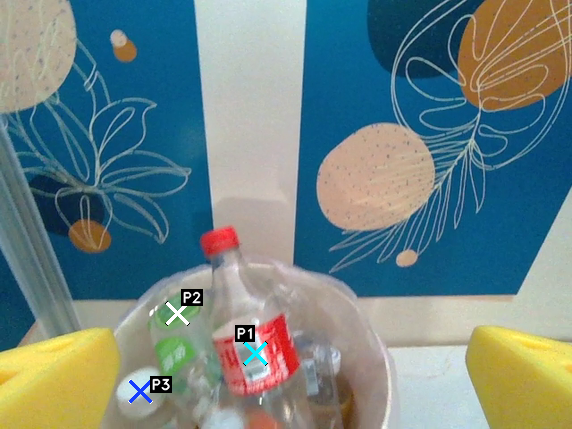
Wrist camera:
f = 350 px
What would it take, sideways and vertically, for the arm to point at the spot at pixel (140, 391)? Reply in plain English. 12.9 cm left and 19.7 cm down to line up with the spot at pixel (140, 391).
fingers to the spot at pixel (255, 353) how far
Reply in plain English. About 19.3 cm straight-line.
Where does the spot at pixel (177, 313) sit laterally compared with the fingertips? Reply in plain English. 10.6 cm left, roughly.
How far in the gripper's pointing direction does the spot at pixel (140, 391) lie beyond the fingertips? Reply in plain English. Something like 13.5 cm.
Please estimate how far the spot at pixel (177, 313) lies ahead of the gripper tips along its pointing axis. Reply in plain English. 18.7 cm in the pointing direction.
